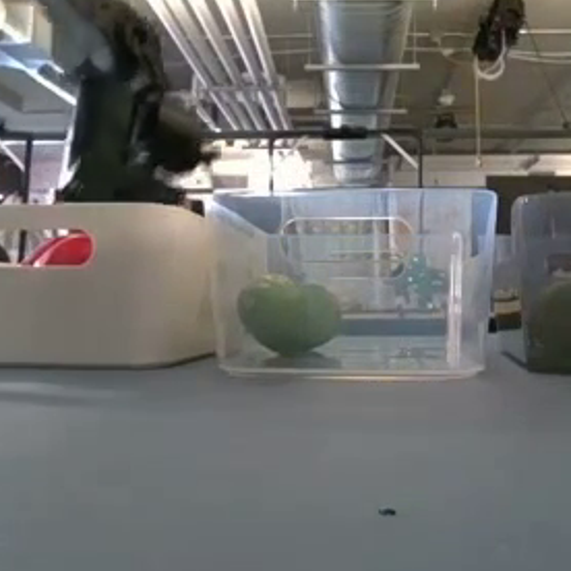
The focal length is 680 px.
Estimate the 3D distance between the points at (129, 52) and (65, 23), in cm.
6.3
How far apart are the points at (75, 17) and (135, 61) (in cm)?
6.6
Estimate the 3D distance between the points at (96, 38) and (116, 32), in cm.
2.0
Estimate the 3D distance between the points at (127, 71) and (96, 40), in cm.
4.0
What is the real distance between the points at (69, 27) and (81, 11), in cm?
2.4
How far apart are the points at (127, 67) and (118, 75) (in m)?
0.024
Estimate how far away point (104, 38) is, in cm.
62.9
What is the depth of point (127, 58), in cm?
64.7
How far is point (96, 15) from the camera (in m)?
0.629
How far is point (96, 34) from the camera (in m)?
0.627
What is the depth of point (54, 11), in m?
0.629
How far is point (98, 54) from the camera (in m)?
0.648
